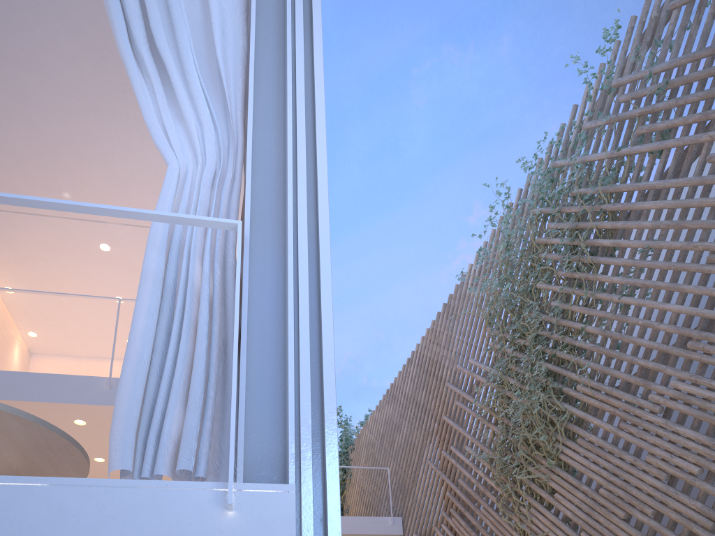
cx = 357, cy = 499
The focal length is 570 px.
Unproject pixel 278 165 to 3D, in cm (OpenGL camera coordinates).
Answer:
(-17, 71, -122)

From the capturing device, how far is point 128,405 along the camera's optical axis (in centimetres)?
98

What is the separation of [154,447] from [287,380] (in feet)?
0.85

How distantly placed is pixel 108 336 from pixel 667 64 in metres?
3.64

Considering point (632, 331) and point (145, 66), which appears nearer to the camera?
point (145, 66)

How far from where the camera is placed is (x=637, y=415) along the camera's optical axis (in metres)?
2.50

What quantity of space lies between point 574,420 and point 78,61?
2770 mm

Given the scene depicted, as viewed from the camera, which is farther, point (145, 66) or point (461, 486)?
point (461, 486)

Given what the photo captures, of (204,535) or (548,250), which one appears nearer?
(204,535)

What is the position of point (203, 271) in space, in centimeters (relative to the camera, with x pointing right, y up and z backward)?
(-30, 44, -111)

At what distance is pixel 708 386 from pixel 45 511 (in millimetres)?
2271

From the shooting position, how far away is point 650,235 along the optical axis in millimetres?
2577

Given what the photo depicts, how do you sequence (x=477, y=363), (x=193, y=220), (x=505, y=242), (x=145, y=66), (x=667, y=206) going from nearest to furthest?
(x=193, y=220) < (x=145, y=66) < (x=667, y=206) < (x=505, y=242) < (x=477, y=363)

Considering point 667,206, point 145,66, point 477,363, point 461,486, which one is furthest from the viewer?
point 461,486

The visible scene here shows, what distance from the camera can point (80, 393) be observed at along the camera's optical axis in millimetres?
2845

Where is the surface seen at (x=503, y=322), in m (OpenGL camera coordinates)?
(0.91, 1.10, -3.57)

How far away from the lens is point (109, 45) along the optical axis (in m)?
2.41

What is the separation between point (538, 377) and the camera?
3.13 metres

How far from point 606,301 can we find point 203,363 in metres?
2.45

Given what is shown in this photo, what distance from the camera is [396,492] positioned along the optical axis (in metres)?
5.43

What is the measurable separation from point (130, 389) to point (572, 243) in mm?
2771

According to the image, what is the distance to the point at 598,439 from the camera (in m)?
2.72

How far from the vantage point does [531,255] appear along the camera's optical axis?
3.35 m
